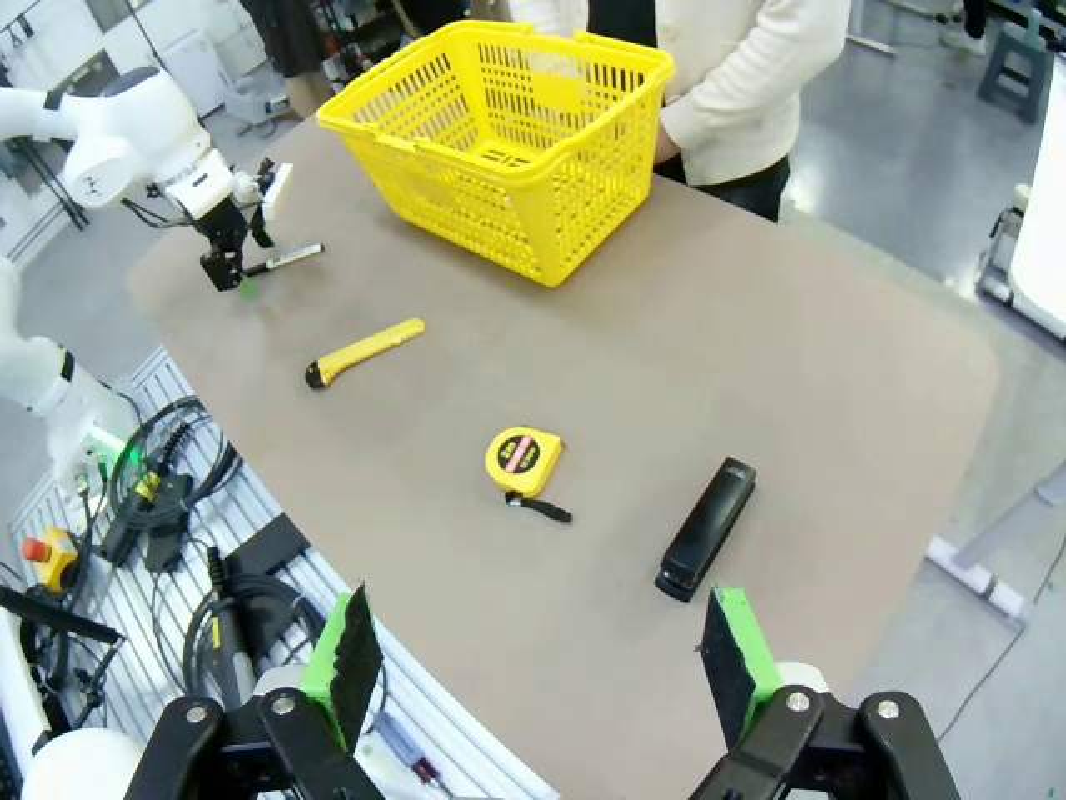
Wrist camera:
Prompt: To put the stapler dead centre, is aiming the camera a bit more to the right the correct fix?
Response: yes

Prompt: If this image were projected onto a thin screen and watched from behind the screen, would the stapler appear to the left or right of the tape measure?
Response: left

